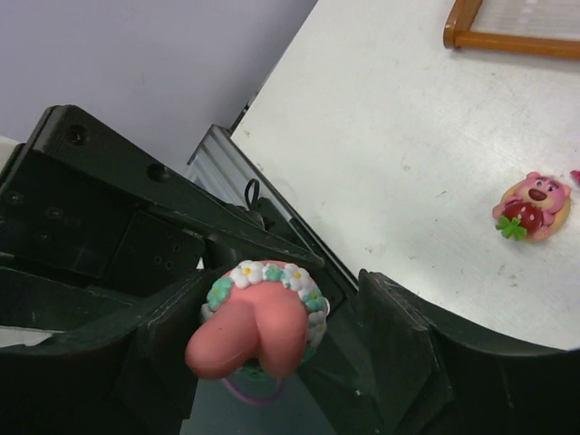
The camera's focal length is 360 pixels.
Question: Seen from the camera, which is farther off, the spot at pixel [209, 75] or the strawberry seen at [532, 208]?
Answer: The spot at pixel [209, 75].

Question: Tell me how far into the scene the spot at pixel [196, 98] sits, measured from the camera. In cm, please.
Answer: 58 cm from the camera.

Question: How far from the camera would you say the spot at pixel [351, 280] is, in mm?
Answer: About 441 mm.

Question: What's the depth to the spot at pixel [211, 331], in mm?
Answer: Around 96 mm.

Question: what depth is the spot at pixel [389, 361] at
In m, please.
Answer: I'd say 0.11 m.

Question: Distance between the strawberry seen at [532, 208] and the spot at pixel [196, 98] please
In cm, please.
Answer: About 49 cm apart.

